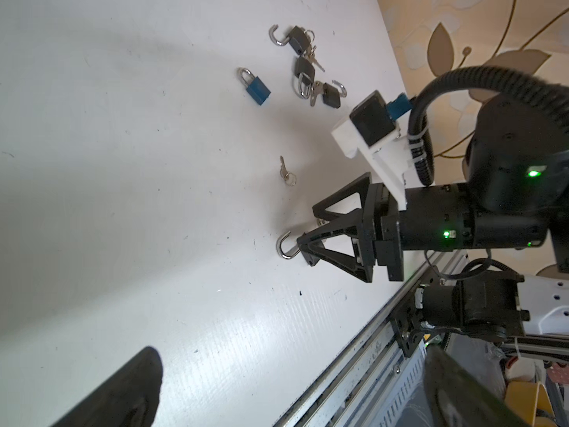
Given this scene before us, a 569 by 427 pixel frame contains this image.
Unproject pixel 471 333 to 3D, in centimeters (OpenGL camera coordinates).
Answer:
(26.4, -15.9, -35.8)

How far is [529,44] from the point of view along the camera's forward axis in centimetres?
50.4

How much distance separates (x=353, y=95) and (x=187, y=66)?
11.87 inches

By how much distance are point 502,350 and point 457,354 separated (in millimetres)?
239

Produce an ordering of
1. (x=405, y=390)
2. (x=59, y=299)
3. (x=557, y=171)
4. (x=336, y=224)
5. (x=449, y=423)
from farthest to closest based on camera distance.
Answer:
(x=405, y=390)
(x=336, y=224)
(x=59, y=299)
(x=557, y=171)
(x=449, y=423)

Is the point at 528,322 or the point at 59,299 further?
the point at 528,322

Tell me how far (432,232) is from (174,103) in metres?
0.27

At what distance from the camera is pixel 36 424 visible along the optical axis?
0.16 metres

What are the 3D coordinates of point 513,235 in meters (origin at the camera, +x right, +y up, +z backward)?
(0.179, -0.016, -0.197)

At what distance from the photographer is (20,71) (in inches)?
7.61

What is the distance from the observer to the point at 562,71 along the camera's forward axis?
18.92 inches

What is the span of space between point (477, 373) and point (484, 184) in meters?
0.58

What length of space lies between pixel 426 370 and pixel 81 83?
28.8 cm

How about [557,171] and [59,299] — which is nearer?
[557,171]

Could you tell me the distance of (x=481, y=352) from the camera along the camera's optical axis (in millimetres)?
584

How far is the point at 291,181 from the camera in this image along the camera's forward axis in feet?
1.09

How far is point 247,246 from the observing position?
0.908 feet

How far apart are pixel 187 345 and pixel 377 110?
0.785 feet

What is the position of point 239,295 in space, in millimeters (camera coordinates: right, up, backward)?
(-44, -76, -260)

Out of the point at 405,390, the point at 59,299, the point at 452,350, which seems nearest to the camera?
the point at 59,299

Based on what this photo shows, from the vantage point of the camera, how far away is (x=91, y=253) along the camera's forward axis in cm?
19.7

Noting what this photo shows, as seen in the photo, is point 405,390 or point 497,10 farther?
point 497,10

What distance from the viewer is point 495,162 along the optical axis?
0.16 metres
